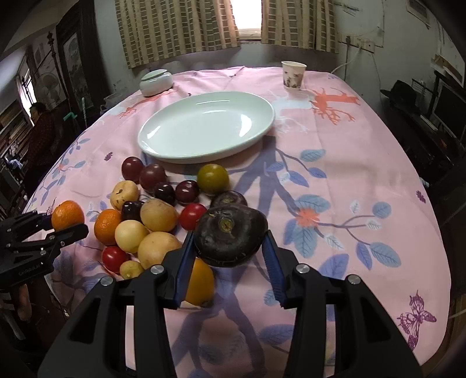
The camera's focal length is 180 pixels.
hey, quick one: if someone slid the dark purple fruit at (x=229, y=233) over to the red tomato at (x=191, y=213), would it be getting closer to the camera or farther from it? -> Farther.
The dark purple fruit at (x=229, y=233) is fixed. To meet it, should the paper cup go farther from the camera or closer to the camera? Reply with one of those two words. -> Closer.
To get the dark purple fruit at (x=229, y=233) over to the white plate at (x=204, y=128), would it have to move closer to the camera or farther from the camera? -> Farther.
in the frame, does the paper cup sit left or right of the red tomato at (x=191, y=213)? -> Right.
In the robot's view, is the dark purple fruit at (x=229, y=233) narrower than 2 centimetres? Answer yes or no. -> No.
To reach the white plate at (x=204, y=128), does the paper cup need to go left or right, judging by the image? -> Left.
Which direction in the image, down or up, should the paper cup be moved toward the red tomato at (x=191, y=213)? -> Down.
